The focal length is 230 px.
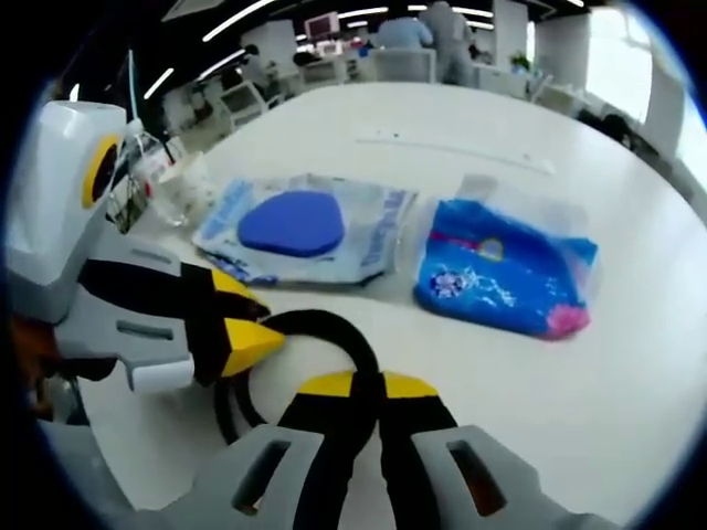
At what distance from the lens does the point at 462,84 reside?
162.8cm

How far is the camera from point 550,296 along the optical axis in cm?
12.1

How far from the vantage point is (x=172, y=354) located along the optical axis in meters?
0.064

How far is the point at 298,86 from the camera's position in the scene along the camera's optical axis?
7.733 feet

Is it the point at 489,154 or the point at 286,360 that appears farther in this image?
the point at 489,154

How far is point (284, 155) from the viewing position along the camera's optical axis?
1.056 ft

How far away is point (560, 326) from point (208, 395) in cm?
24.8

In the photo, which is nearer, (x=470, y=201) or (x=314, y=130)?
(x=470, y=201)

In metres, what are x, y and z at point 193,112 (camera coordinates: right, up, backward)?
(-3.765, 3.485, -3.222)

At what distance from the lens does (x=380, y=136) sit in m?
0.314

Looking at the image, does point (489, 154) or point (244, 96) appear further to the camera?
point (244, 96)

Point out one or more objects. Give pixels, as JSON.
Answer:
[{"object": "clear plastic cup", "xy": [182, 188]}]

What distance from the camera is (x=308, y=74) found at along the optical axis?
5.938ft

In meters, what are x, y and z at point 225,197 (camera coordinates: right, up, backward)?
(-0.158, 0.083, -0.225)

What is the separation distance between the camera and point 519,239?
13.5 centimetres

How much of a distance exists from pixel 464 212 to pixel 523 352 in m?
0.098

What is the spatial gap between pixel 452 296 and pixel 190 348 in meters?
0.143

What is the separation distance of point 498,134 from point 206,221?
452mm
